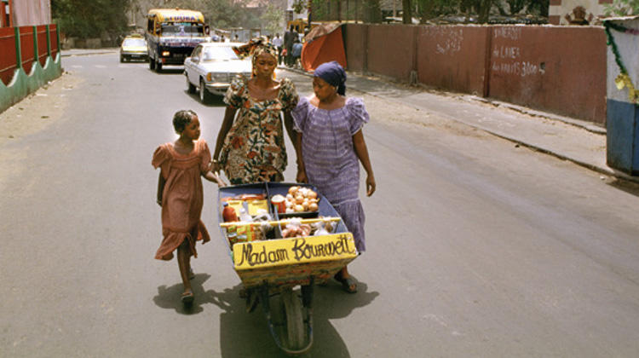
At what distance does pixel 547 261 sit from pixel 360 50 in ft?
75.4

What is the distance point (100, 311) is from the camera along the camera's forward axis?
4352mm

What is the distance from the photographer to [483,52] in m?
17.5

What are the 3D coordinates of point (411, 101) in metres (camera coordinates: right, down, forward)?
(2.43, -2.05, 17.53)

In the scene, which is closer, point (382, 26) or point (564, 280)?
point (564, 280)

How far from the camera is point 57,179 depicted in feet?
26.4

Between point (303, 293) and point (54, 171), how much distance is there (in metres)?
5.77

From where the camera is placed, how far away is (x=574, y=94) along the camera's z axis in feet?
45.3

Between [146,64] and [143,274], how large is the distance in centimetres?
3226

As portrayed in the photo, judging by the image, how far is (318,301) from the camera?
15.1ft

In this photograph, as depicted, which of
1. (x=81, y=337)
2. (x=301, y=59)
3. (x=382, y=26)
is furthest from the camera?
(x=301, y=59)

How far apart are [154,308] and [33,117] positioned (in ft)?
35.4

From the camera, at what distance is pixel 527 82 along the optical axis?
1554cm

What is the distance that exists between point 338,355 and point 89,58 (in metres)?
41.1

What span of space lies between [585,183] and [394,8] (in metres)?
30.0

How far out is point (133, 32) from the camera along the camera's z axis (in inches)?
2699

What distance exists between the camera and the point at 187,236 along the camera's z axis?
14.6ft

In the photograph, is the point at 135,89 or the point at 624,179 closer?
the point at 624,179

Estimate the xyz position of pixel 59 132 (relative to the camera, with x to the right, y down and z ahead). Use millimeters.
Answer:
(-4626, -825, 11742)

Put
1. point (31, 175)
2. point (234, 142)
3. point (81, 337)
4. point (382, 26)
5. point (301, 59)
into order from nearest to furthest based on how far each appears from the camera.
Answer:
1. point (81, 337)
2. point (234, 142)
3. point (31, 175)
4. point (382, 26)
5. point (301, 59)

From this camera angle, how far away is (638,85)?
859 cm

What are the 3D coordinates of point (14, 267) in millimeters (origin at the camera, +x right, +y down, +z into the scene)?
(-2357, 682, 5113)

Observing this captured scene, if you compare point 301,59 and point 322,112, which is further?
point 301,59
